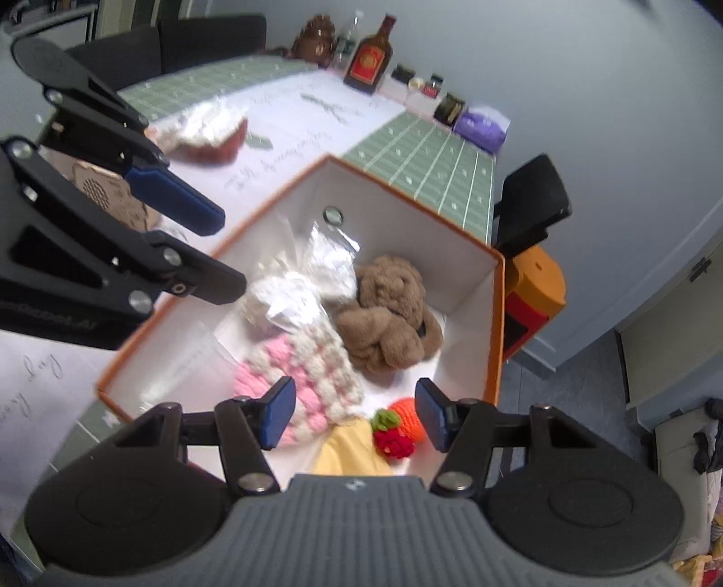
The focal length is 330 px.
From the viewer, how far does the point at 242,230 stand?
0.733 feet

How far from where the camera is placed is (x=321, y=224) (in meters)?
0.386

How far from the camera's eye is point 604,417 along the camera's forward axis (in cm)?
155.6

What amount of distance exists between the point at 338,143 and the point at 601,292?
1198mm

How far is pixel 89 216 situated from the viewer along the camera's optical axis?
0.230 feet

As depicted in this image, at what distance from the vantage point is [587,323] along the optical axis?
4.088ft

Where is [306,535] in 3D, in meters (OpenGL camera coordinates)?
(-0.007, -0.034, -0.041)

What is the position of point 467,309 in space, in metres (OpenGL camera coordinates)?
(0.122, -0.006, -0.356)

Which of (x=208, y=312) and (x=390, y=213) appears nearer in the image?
(x=208, y=312)

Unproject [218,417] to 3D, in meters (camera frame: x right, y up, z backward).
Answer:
(-0.039, -0.032, -0.086)

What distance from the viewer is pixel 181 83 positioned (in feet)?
1.808

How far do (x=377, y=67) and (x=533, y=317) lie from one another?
0.874 m

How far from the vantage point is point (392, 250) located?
0.375 meters

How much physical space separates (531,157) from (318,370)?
1051 millimetres

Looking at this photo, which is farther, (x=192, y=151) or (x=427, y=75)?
(x=427, y=75)

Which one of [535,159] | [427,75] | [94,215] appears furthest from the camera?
[427,75]

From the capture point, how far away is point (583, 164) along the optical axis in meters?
0.859

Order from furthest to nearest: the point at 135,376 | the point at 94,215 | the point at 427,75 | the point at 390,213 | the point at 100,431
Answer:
1. the point at 427,75
2. the point at 390,213
3. the point at 100,431
4. the point at 135,376
5. the point at 94,215

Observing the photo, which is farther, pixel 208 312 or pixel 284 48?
pixel 284 48

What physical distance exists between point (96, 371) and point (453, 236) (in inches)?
14.41

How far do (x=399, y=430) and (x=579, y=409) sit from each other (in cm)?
177.9

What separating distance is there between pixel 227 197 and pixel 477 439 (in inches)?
16.29

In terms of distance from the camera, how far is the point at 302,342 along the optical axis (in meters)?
0.245
